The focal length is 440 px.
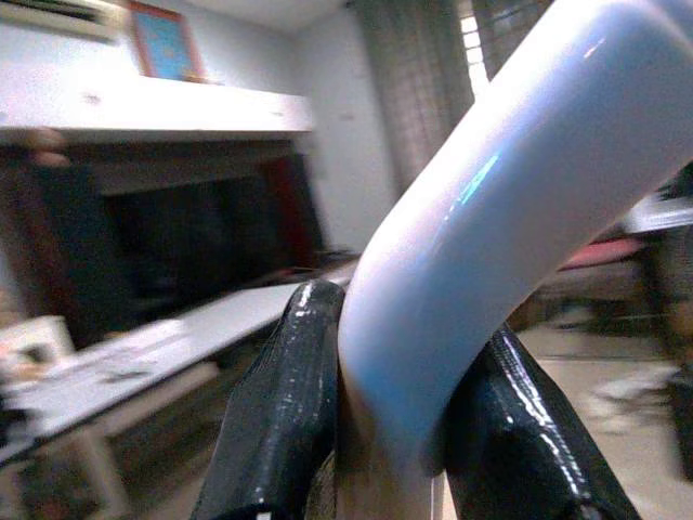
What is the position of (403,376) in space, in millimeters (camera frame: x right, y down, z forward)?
(8, 17, 62)

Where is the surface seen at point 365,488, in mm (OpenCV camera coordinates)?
(3, 37, 70)

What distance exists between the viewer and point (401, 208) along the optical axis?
0.209 ft

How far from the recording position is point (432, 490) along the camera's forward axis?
0.073m

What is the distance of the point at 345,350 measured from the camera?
0.067 meters

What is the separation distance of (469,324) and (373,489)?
0.032 metres

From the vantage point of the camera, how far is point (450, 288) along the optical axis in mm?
59

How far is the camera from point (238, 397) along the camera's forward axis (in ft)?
0.202

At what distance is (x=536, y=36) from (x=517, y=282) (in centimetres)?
3.4

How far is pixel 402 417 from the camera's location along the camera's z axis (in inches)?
2.52

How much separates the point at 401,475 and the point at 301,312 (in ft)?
0.098

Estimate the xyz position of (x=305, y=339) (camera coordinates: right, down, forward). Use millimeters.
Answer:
(-6, 13, 67)

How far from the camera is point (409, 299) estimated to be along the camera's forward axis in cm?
6.0

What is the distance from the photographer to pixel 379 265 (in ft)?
0.208

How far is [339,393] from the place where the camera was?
0.068 m

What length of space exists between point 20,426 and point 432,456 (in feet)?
3.202
